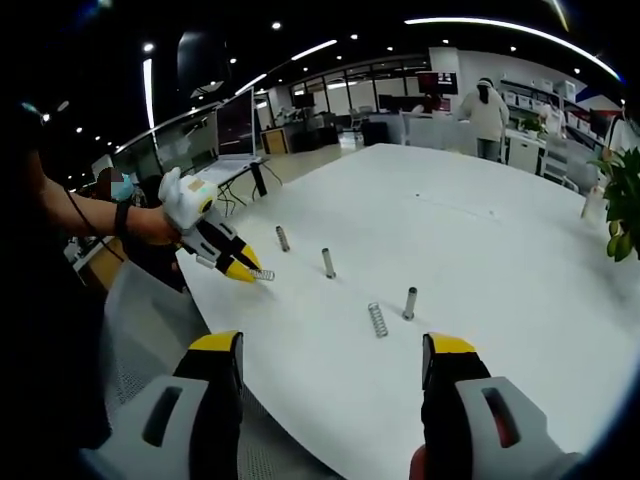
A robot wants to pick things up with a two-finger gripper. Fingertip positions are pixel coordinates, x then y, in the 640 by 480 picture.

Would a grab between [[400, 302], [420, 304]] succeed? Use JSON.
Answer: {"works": true}

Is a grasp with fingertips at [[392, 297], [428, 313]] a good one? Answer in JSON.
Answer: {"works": true}

